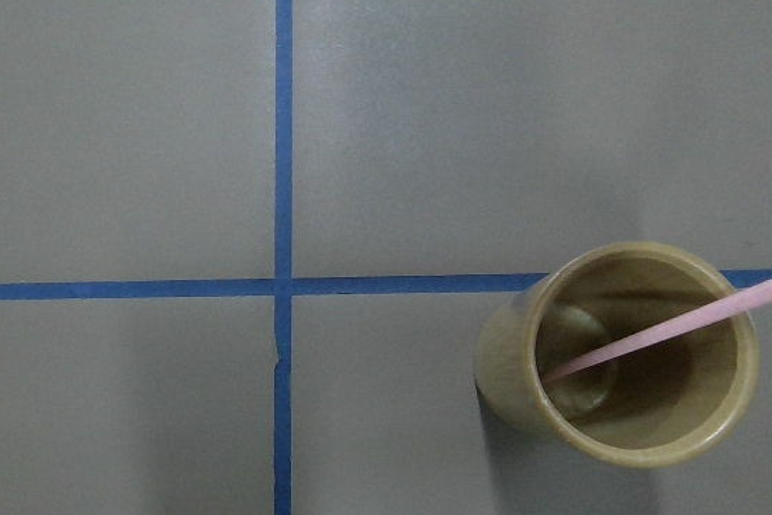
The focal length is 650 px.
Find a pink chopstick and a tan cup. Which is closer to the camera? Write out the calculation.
Pink chopstick: at (702, 317), depth ≈ 24.1 cm
Tan cup: at (505, 366), depth ≈ 27.1 cm
Comparison: 24.1 < 27.1
Closer: pink chopstick
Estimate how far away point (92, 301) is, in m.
0.390
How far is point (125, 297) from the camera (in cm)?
38.9
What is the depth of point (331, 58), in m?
0.392
